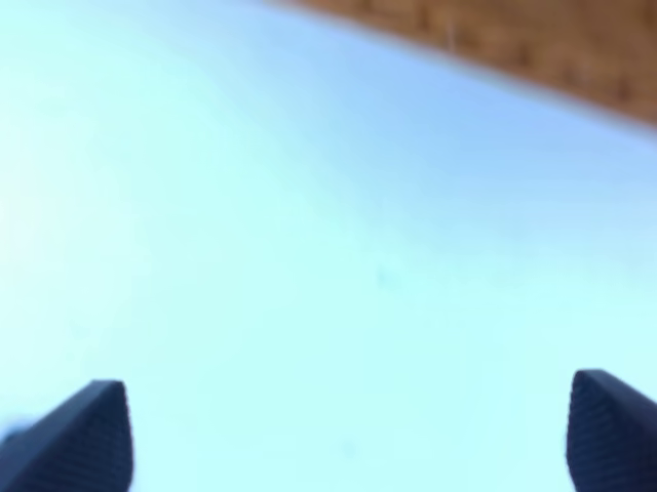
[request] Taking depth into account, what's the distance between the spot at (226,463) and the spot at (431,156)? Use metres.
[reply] About 0.165 m
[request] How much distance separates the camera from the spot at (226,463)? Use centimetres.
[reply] About 28.2 cm
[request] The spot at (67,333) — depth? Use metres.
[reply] About 0.270 m
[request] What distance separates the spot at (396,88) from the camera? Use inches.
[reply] About 8.8 in
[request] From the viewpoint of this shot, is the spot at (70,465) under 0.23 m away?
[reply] Yes
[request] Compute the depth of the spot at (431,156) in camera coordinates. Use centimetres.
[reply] About 22.9 cm
